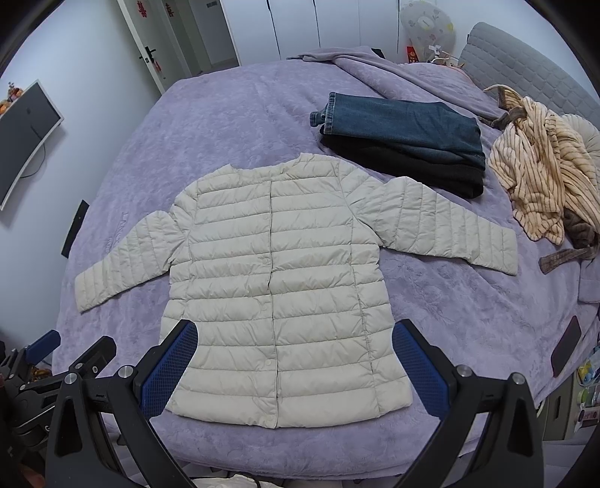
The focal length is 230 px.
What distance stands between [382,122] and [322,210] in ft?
0.919

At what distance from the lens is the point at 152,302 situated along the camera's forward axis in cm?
37.3

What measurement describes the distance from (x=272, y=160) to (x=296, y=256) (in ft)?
0.865

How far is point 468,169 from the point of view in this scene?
15.68 inches

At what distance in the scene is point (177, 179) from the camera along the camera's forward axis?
1.785 ft

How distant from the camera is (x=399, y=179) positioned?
1.271 ft

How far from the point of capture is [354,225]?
38.5 cm

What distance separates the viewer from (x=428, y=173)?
1.404 ft

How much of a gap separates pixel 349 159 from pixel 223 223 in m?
0.317

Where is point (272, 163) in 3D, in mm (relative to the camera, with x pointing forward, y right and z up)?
(499, -47, 208)

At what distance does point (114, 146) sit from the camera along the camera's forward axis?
1.234m

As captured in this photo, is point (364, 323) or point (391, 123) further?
point (391, 123)

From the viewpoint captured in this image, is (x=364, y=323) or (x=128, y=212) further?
(x=128, y=212)

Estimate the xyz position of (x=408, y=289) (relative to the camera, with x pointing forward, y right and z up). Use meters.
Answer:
(0.343, 0.189, -0.057)

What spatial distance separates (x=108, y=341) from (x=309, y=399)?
0.814 ft

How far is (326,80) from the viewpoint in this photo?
754mm

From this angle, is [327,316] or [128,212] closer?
[327,316]

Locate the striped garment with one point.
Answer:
[543,169]
